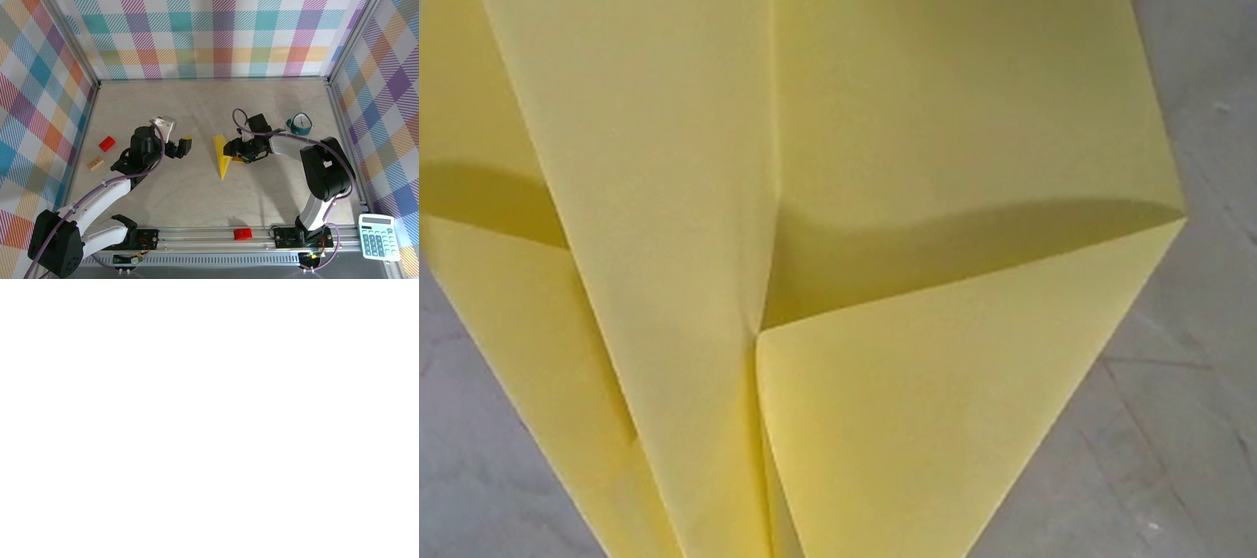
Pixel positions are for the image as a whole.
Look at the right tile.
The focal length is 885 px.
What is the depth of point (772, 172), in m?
0.109
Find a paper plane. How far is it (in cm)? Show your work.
Location: (774, 174)
Edges: (446, 294), (1136, 294)
Size in pixels = 1136 - 446 = 690 px
Real size ~ 7.8 cm
Distance from the camera = focal length * real size / size in pixels = 885 * 7.8 / 690 = 10.0 cm
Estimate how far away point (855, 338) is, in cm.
10.6
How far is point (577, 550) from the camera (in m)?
0.199
